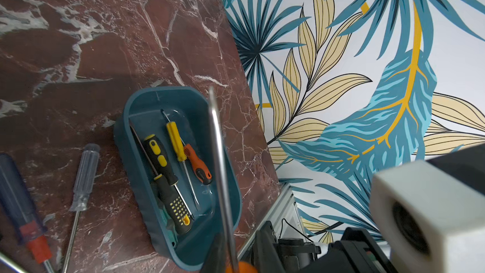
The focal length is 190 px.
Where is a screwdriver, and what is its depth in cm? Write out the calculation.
Position in the image: (200, 168)
Endpoints: (180, 137), (209, 184)
Span in pixels = √((209 - 180)² + (184 - 137)²) = 55 px
True span ≈ 9.9 cm
Distance from the camera = focal length · true span / span in pixels = 190 · 9.9 / 55 = 34.2 cm
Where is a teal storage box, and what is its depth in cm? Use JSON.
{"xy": [181, 101], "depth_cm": 34.6}
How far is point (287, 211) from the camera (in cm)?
63.6
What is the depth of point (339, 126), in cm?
58.9
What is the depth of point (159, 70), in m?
0.37
